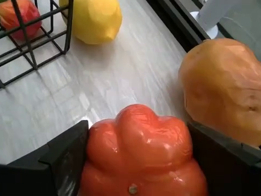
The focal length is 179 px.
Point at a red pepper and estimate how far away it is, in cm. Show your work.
Position in the image: (139, 149)
Edges: (86, 149), (192, 149)
Size in the image = 192 - 86 = 106 px
Actual size ≈ 5.4 cm
Depth = focal length · actual size / size in the image = 179 · 5.4 / 106 = 9.1 cm
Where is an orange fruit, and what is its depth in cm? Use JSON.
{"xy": [231, 89], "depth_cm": 13.6}
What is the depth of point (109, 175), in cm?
8.8
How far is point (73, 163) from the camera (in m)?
0.082
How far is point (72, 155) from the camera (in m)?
0.079
